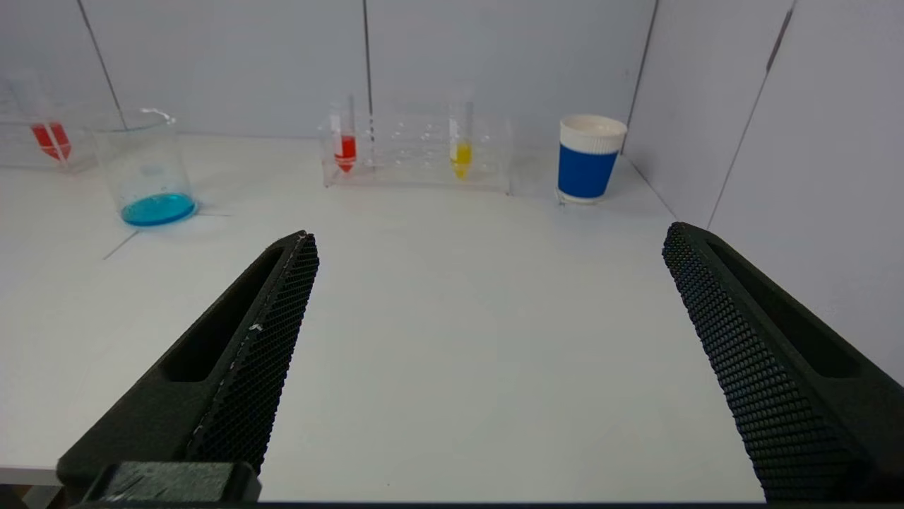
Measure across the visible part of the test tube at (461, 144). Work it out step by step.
Physical size ~ 9.2 cm
Edges: (461, 102), (461, 179)
Size in the image = 179 - 102 = 77 px
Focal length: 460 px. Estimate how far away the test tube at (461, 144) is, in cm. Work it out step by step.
Depth = focal length * physical size / size in the image = 460 * 9.2 / 77 = 55.0 cm
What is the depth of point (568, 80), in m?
0.68
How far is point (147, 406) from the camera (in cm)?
7.2
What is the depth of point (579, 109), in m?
0.70
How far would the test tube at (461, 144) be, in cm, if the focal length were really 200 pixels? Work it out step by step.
Depth = focal length * physical size / size in the image = 200 * 9.2 / 77 = 23.9 cm
